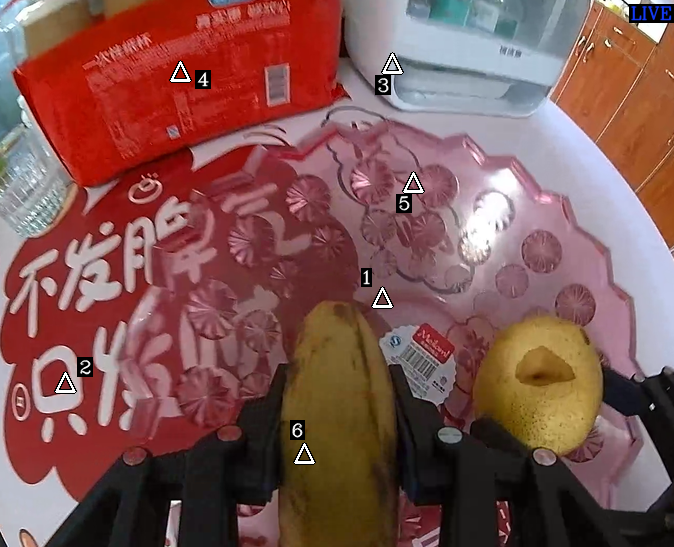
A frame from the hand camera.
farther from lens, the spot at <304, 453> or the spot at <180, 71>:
spot at <180, 71>
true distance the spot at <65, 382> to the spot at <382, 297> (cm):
23
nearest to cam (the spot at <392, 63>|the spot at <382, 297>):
spot at <382, 297>
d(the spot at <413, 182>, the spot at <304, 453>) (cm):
18
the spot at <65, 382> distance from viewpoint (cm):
16
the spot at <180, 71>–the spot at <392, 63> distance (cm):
19
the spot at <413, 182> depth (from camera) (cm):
20
